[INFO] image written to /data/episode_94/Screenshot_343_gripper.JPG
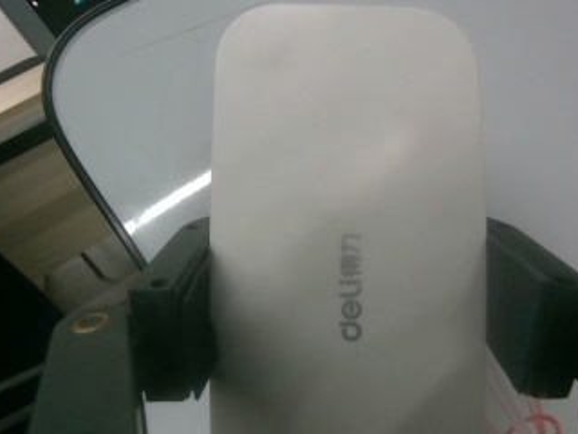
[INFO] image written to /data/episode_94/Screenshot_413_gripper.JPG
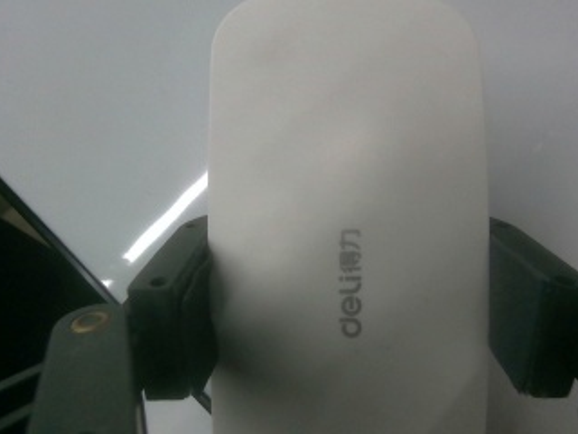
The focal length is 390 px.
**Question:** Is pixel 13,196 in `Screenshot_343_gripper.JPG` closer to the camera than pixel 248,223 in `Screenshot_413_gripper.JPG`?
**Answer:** No.

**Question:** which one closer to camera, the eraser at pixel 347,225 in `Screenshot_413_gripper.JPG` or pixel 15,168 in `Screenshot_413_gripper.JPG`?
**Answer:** The eraser at pixel 347,225 in `Screenshot_413_gripper.JPG`.

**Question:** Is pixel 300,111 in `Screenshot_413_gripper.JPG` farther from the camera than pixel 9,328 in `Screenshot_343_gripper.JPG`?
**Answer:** No.

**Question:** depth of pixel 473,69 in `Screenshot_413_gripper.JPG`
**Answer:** 8.5 centimeters.

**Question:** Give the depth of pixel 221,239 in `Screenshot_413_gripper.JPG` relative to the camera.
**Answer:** 8.7 centimeters.

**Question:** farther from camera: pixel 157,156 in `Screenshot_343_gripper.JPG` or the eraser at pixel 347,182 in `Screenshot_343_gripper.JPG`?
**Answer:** Pixel 157,156 in `Screenshot_343_gripper.JPG`.

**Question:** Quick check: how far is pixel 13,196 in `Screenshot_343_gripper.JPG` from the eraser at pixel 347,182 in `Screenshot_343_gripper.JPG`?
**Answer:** 155.9 centimeters.

